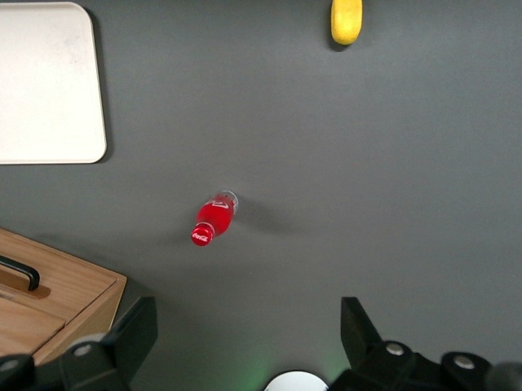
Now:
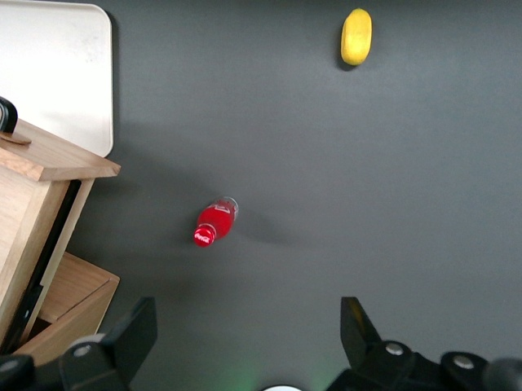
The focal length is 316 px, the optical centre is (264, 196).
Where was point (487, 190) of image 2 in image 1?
[492, 165]
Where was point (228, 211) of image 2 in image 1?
[227, 206]
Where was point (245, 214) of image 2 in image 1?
[244, 206]
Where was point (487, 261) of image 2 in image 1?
[494, 237]
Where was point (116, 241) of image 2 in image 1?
[119, 242]
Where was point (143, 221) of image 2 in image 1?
[144, 220]
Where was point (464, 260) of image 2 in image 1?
[471, 237]
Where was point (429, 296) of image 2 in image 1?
[436, 275]
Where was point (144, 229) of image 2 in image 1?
[146, 228]
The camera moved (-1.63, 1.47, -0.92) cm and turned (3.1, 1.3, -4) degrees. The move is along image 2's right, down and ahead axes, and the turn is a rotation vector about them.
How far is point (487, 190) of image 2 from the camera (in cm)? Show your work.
Same point in image 1: (492, 165)
Lens distortion: small
Corrected for the turn = (492, 165) rotated by (-3.1, -1.3, 4) degrees = (482, 198)
Parallax in y = 198 − 190 = 8 px, too small to triangulate
Depth by eye ≈ 59.1 cm
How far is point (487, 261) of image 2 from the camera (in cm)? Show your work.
Same point in image 1: (494, 237)
Lens distortion: small
Corrected for the turn = (494, 237) rotated by (-3.1, -1.3, 4) degrees = (481, 269)
Parallax in y = 269 − 261 = 8 px, too small to triangulate
Depth by eye ≈ 61.4 cm
